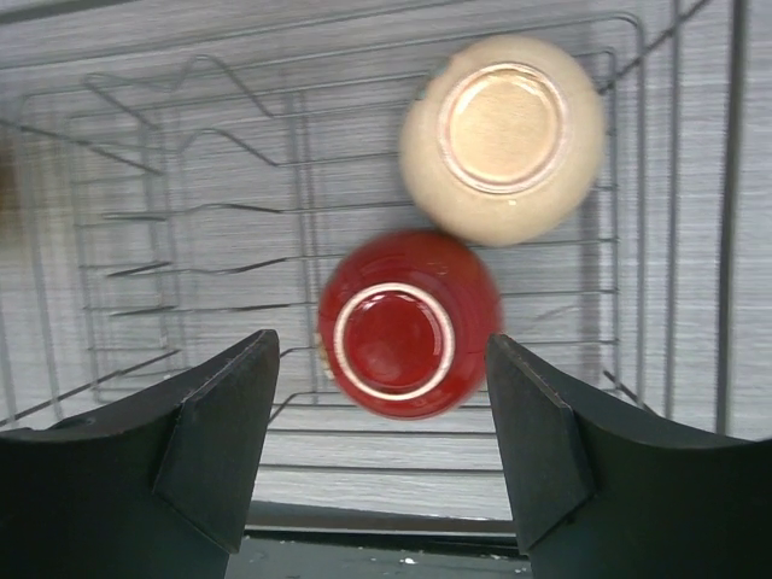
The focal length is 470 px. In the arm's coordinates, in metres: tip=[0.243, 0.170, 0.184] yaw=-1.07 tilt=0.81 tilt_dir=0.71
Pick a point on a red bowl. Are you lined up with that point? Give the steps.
Red bowl: pixel (408, 306)
Spot straight below the gripper: (418, 311)
Error right in the picture ≈ -0.005 m
Error up in the picture ≈ 0.002 m
Picture right, in the arm's axes = (cos(yaw), sin(yaw)) = (cos(-1.07), sin(-1.07)) = (0.480, -0.877)
Picture up, in the arm's axes = (-sin(yaw), cos(yaw)) = (0.877, 0.480)
Move = error right * picture right + error up * picture up = -0.005 * (0.480, -0.877) + 0.002 * (0.877, 0.480) = (-0.001, 0.005) m
New position = tip + move = (0.243, 0.170) + (-0.001, 0.005) = (0.242, 0.175) m
Length of the move = sqrt((-0.001)^2 + 0.005^2) = 0.005 m
Lined up (within 0.02 m)? 0.005 < 0.02, so yes
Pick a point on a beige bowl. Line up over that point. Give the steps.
Beige bowl: pixel (502, 138)
Spot straight below the gripper: (418, 311)
Error right in the picture ≈ 0.038 m
Error up in the picture ≈ 0.082 m
Picture right, in the arm's axes = (cos(yaw), sin(yaw)) = (cos(-1.07), sin(-1.07)) = (0.480, -0.877)
Picture up, in the arm's axes = (-sin(yaw), cos(yaw)) = (0.877, 0.480)
Move = error right * picture right + error up * picture up = 0.038 * (0.480, -0.877) + 0.082 * (0.877, 0.480) = (0.090, 0.006) m
New position = tip + move = (0.243, 0.170) + (0.090, 0.006) = (0.333, 0.176) m
Length of the move = sqrt(0.090^2 + 0.006^2) = 0.090 m
Lined up before moving (within 0.02 m)? 0.090 >= 0.02, so no
